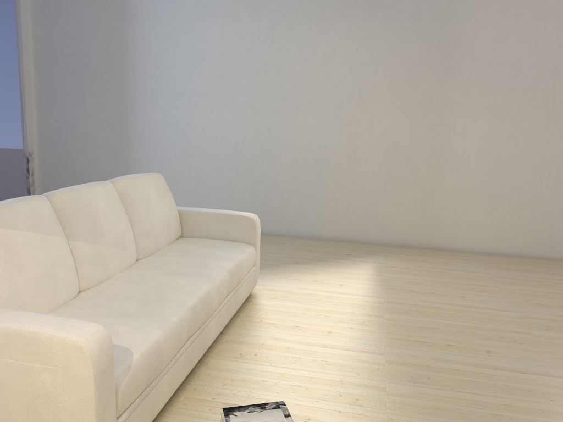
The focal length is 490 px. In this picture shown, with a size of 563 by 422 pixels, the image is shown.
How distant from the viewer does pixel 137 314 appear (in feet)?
6.95

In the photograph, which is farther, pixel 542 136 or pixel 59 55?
pixel 59 55

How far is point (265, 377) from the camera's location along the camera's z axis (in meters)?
2.39

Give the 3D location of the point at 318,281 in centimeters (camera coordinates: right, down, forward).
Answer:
(29, 55, 385)

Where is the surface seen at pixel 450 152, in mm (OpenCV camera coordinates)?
(1666, -579, 4820)

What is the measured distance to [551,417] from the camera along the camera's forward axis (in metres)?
2.15

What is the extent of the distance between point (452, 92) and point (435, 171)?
0.78 m

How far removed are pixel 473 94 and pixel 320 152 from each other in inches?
62.2

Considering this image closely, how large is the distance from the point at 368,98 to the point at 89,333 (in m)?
3.96

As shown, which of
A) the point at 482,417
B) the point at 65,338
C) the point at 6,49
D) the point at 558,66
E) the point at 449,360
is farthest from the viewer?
the point at 6,49

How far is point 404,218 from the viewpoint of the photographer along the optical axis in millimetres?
5022

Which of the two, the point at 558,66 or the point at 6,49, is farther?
the point at 6,49

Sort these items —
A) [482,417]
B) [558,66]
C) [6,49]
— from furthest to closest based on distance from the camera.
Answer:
1. [6,49]
2. [558,66]
3. [482,417]

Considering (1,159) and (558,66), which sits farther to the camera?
(1,159)

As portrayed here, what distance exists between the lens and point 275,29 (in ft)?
16.2

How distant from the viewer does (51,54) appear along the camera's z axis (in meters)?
5.47

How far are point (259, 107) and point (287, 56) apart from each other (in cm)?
59

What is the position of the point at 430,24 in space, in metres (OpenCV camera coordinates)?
(1.43, -1.78, 4.65)

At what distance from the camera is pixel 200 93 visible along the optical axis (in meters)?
5.21

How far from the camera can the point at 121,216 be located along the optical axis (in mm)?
2784

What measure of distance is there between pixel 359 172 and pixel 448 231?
109 cm

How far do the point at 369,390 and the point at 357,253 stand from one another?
2.47 meters

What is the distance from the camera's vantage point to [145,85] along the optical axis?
532 centimetres
